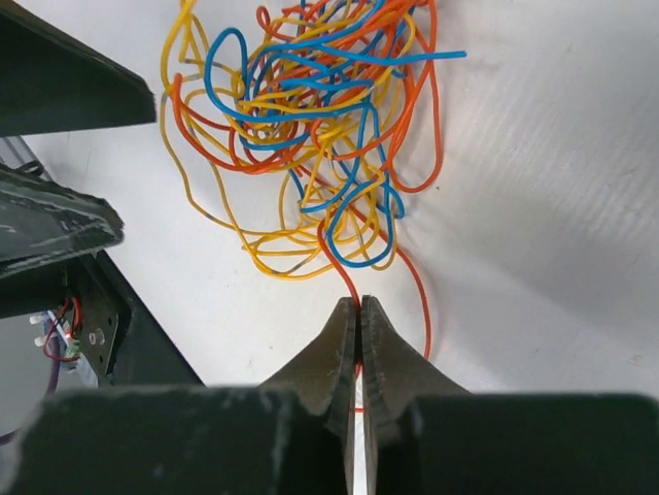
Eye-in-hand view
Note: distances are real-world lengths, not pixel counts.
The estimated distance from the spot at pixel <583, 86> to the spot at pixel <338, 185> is 99 mm.
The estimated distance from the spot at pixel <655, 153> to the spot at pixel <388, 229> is 92 mm.
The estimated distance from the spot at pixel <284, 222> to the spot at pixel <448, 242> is 89 mm.
